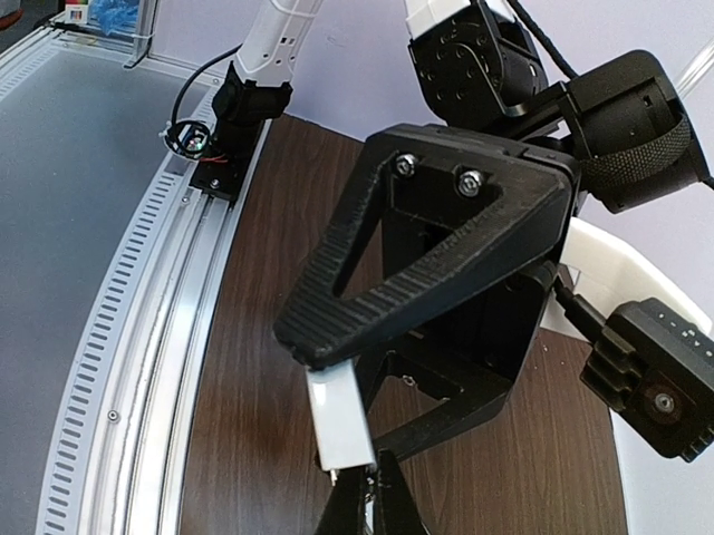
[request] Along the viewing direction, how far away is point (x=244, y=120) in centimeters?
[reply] 44.5
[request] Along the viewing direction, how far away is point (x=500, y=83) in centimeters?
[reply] 16.4
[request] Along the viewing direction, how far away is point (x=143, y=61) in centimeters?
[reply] 54.6
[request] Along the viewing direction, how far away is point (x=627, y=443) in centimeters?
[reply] 54.2
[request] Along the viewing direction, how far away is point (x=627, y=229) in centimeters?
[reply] 68.8
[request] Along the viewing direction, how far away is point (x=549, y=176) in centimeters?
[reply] 8.7
